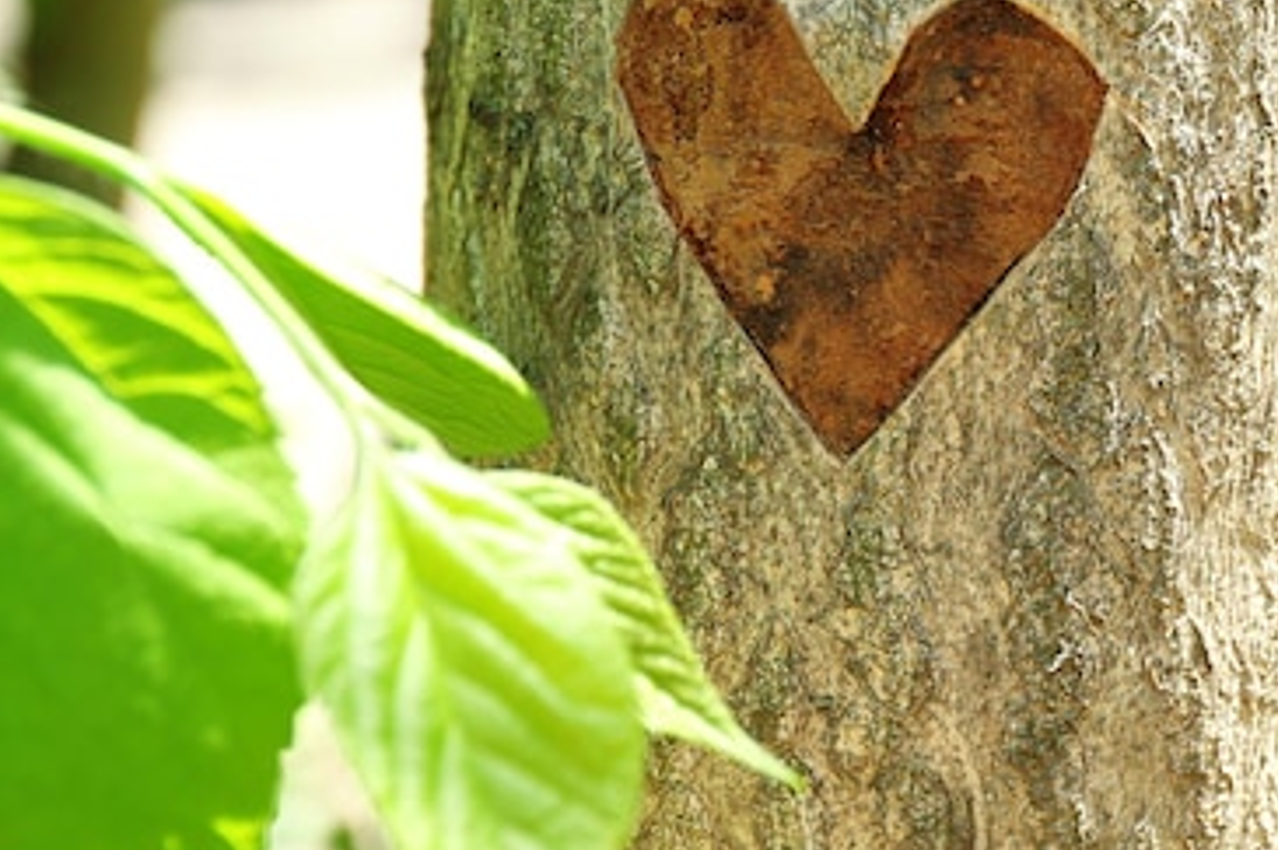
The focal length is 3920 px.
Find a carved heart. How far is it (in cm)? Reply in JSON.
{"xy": [849, 190], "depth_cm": 56.2}
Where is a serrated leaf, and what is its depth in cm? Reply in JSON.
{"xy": [400, 348], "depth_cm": 49.8}
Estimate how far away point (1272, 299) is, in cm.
57.3
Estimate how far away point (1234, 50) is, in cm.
56.5
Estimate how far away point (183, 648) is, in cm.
46.8
